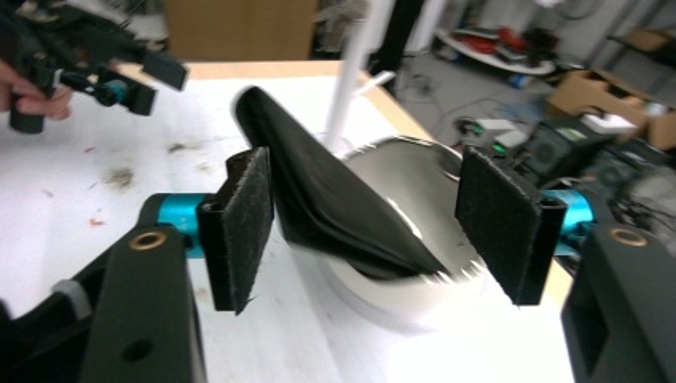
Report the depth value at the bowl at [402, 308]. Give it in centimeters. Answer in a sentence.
Looking through the camera, the bowl at [402, 308] is about 26.8 centimeters away.
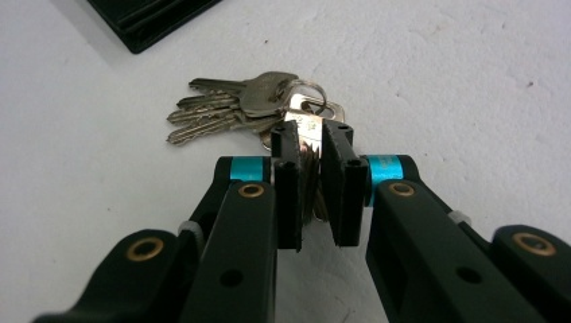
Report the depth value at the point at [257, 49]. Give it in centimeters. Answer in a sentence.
Looking through the camera, the point at [257, 49] is about 14.0 centimeters away.
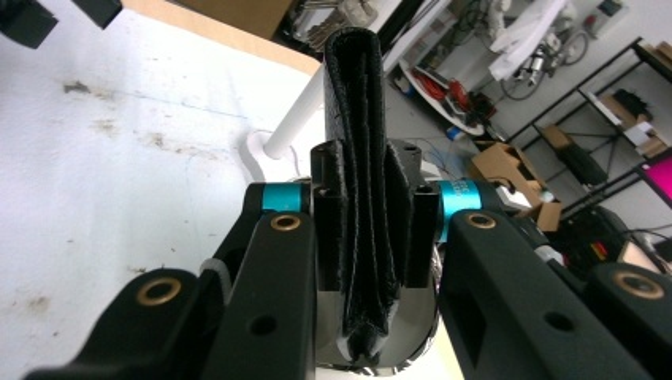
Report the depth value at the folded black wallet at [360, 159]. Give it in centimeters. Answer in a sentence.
Looking through the camera, the folded black wallet at [360, 159] is about 9.4 centimeters away.
